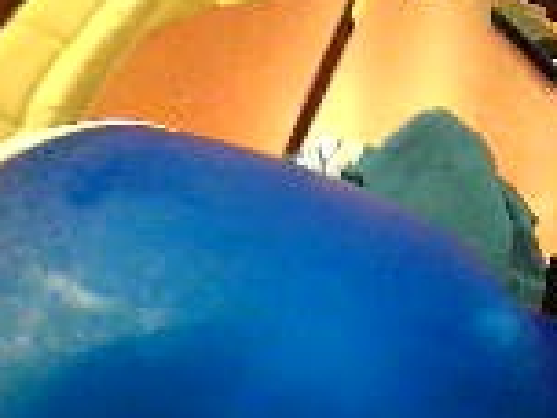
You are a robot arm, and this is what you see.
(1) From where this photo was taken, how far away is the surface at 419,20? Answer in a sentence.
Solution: The distance from the camera to the surface at 419,20 is 386 millimeters.
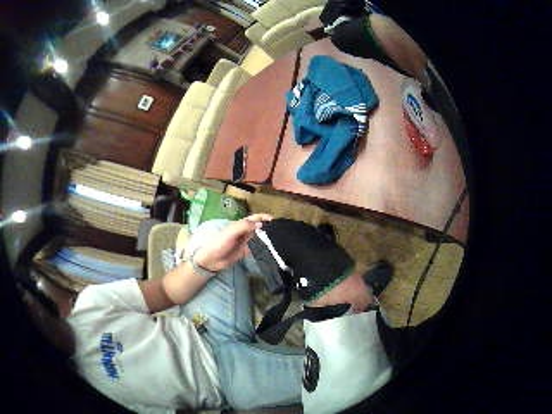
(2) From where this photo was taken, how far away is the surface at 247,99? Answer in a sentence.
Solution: The distance from the camera to the surface at 247,99 is 627 millimeters.
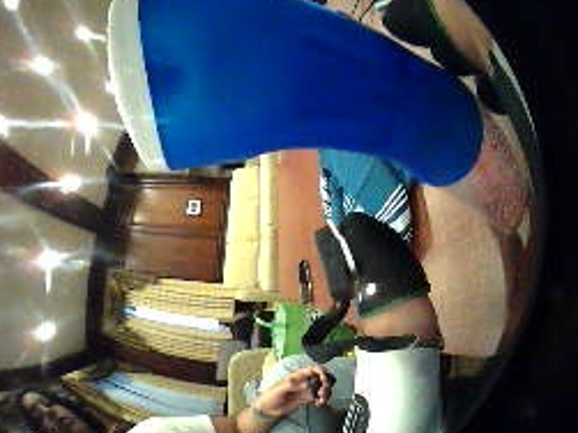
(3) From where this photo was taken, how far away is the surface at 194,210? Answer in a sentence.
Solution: The distance from the camera to the surface at 194,210 is 3253 millimeters.
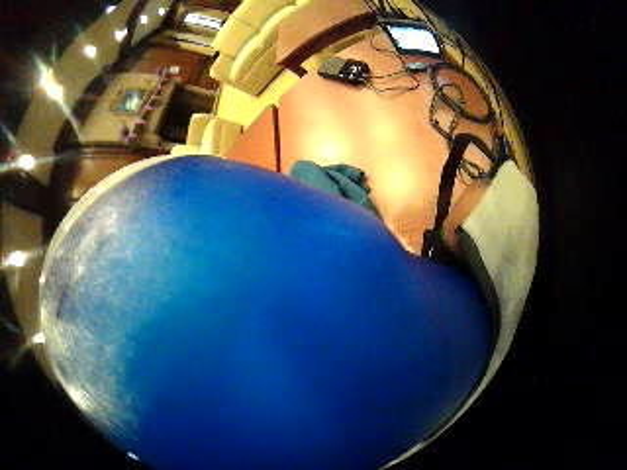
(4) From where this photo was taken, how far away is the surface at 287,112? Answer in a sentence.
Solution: The distance from the camera to the surface at 287,112 is 453 millimeters.
